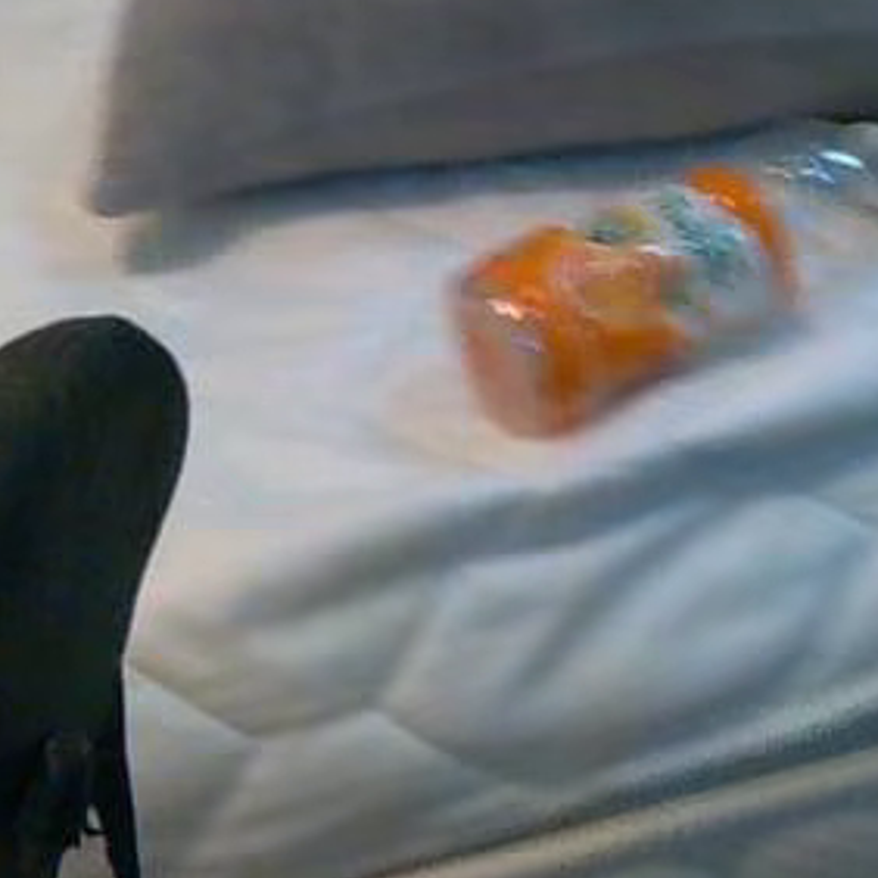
Prompt: If this picture were projected onto a translucent screen, which side would the orange juice bottle seen at 596,306 be on for someone watching from behind it: left or right?
Response: left

Prompt: Would a gripper nudging the orange juice bottle seen at 596,306 straight to the image's vertical midline push it left or right?
Response: left

